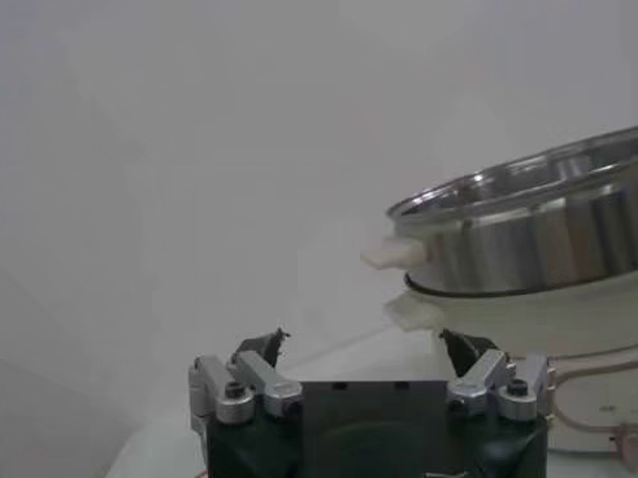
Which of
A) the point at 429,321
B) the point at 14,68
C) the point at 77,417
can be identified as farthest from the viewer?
the point at 77,417

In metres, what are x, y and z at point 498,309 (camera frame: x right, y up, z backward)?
(0.134, -0.053, -0.312)

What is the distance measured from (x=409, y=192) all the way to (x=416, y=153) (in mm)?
65

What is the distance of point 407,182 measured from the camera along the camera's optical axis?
2.300ft

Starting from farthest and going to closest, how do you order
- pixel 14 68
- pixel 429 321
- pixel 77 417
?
pixel 77 417, pixel 14 68, pixel 429 321

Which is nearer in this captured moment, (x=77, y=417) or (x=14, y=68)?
(x=14, y=68)

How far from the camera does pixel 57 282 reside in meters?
0.65

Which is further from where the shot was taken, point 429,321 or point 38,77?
point 38,77

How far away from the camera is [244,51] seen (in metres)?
0.64

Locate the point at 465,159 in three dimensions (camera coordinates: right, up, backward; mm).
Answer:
(249, 135, -711)

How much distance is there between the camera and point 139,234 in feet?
2.14

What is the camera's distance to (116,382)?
678 mm

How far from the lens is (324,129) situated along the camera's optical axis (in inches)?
26.37

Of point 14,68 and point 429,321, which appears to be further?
point 14,68

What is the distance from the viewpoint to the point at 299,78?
653 millimetres

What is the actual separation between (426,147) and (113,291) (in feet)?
1.77

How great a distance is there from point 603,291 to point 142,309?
2.003 ft

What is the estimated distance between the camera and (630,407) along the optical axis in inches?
11.19

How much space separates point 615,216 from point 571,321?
78 millimetres

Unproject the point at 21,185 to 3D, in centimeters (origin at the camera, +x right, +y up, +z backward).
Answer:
(-41.8, 7.6, -61.9)

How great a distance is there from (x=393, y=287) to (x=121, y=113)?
0.49 m

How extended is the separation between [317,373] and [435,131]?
43.1 centimetres

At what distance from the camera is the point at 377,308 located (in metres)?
0.72
